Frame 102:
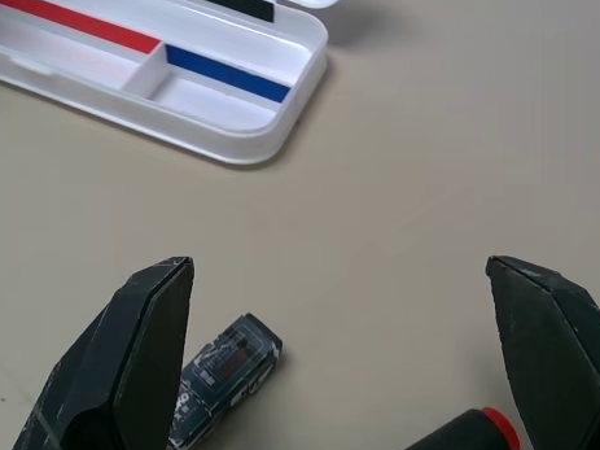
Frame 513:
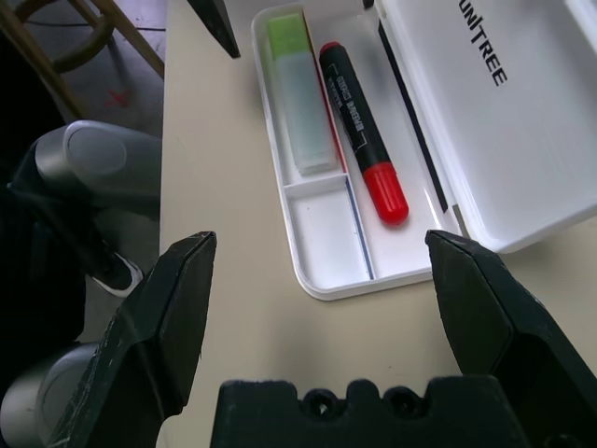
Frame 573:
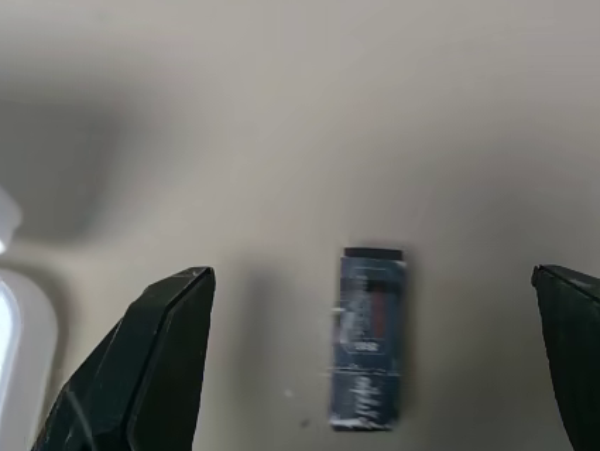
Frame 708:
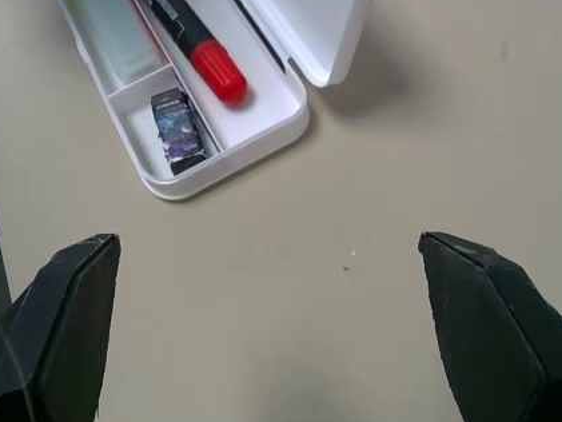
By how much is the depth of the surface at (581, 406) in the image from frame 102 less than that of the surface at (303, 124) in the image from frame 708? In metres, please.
0.163m
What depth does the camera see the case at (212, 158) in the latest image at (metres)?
0.232m
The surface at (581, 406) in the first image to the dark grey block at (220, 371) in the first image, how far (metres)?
0.090m
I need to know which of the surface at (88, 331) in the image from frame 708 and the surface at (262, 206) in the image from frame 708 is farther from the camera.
the surface at (262, 206) in the image from frame 708
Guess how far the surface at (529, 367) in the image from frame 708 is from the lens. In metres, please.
0.083m
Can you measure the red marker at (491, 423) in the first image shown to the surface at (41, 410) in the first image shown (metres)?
0.115m
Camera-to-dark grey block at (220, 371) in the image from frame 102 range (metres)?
0.140m
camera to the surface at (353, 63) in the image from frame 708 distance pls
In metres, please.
0.264m
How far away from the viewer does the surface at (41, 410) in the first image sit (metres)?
0.073m
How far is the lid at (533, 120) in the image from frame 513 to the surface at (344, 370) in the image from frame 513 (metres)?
0.139m
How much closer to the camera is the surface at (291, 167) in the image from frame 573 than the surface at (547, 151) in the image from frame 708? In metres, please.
0.084m
